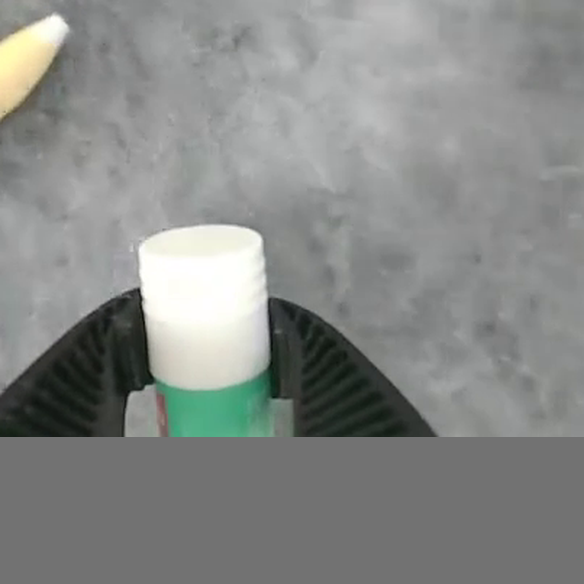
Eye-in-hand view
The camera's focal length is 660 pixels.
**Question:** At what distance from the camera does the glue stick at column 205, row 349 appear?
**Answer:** Close to 10.9 centimeters.

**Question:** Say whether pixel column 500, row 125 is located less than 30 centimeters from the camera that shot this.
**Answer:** yes

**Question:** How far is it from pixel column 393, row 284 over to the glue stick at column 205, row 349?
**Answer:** Around 7.0 centimeters.

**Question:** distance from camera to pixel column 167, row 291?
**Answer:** The depth is 10.8 centimeters.

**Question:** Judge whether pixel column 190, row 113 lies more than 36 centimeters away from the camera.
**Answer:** no

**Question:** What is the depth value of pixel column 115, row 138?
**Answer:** I'd say 14.4 centimeters.

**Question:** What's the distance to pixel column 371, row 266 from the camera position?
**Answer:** Approximately 16.4 centimeters.

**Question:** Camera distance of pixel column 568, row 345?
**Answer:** Maybe 18.1 centimeters.

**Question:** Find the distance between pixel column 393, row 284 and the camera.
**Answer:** Depth: 16.7 centimeters.

